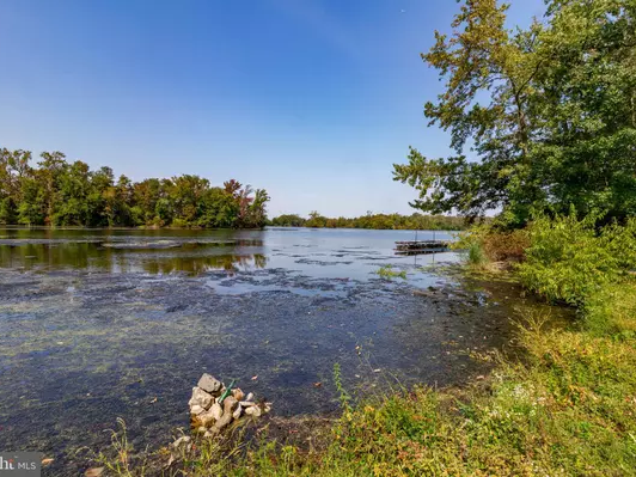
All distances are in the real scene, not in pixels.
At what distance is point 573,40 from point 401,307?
1392 centimetres

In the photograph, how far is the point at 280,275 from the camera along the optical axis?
16.9 m

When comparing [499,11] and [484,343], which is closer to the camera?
[484,343]

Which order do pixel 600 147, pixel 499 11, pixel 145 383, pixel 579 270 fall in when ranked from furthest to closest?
pixel 499 11
pixel 600 147
pixel 579 270
pixel 145 383

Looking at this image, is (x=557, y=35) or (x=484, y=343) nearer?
(x=484, y=343)

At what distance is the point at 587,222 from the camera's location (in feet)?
32.8

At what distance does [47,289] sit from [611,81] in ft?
77.6

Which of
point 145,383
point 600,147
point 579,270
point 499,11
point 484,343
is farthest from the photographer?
point 499,11

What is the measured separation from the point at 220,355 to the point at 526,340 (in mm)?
6573

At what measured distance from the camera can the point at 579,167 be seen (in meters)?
12.8

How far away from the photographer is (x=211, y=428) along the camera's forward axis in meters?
4.11

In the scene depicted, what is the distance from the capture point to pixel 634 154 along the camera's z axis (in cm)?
1296

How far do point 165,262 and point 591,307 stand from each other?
21264mm

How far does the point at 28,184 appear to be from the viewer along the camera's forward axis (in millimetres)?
75512

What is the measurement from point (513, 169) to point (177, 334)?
16781 mm

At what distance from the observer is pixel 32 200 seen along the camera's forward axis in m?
76.0

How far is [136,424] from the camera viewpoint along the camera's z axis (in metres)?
4.24

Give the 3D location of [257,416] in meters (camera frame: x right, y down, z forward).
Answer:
(-0.86, 2.56, 4.46)

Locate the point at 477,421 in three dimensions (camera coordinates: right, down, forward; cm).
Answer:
(197, 226, 381)

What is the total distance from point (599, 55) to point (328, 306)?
1637 cm

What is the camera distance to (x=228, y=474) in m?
3.18

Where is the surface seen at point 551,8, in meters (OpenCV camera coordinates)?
(12.84, -12.60, 16.92)

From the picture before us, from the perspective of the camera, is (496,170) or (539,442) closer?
(539,442)
